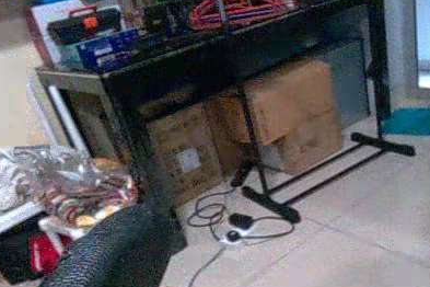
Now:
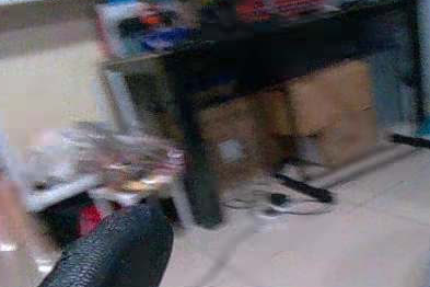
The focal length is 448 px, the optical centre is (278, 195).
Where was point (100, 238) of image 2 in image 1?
on the gripper
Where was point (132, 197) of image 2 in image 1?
[83, 232]
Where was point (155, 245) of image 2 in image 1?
on the gripper
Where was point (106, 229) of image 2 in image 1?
on the gripper
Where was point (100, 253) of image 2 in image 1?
on the gripper
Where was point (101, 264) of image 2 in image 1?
on the gripper
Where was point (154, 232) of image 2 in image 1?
on the gripper
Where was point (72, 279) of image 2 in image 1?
on the gripper
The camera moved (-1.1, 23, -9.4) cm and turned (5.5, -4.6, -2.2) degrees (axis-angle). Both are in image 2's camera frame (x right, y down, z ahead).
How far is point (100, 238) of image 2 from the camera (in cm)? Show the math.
Same point in image 1: it moves with the camera, so can't triangulate
Depth ≈ 8.1 cm
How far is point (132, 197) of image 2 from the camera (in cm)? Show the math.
Same point in image 1: (83, 232)
Lens distortion: small
Without the rotation = (83, 232) rotated by (-5.5, 4.6, 2.2) degrees = (120, 267)
Parallax in y = 267 − 197 = 70 px
Pixels from centre = 267 − 195 = 72 px
Depth = (focal length × move down − pixels from centre × move ahead) / parallax = (448 × 23 − 72 × (-9.4)) / 70 = (10304 − (-676.8)) / 70 = 10980.8 / 70 = 156.9 cm
